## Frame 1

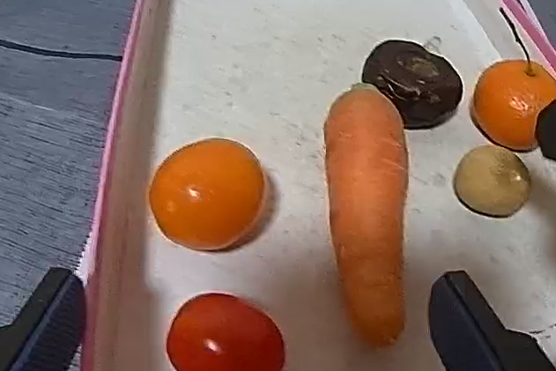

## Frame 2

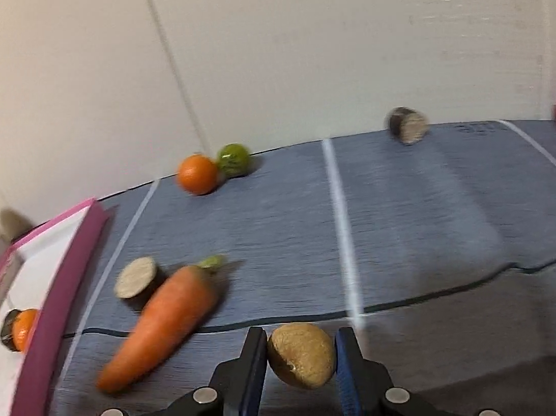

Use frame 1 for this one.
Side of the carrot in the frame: right.
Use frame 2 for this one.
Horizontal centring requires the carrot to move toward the right.
